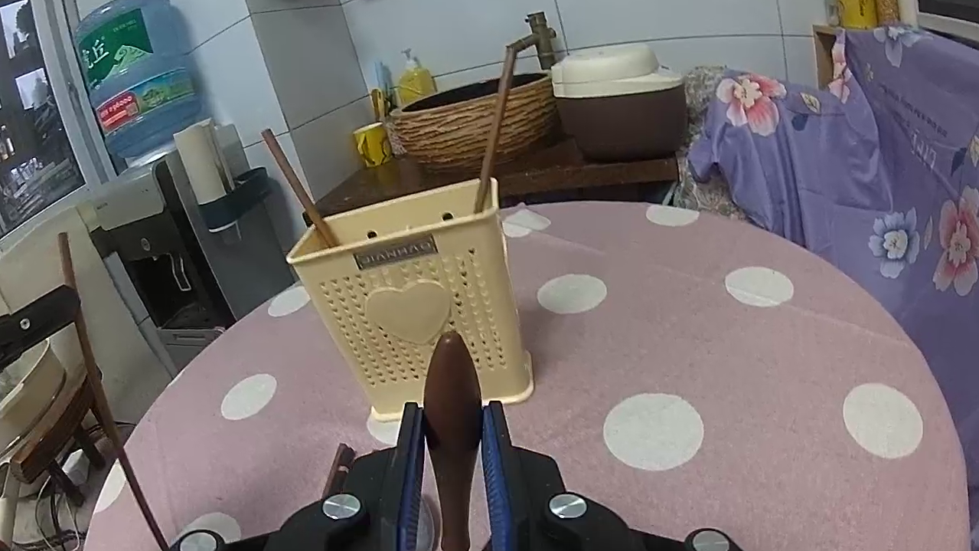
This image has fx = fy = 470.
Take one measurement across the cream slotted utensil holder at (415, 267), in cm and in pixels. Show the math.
True size ≈ 13.2 cm
Edges: (324, 323), (511, 287)
Size in the image = √((511 − 324)² + (323 − 287)²) = 190 px
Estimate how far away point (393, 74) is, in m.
1.244
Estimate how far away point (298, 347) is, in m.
0.509
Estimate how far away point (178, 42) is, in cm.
86.6
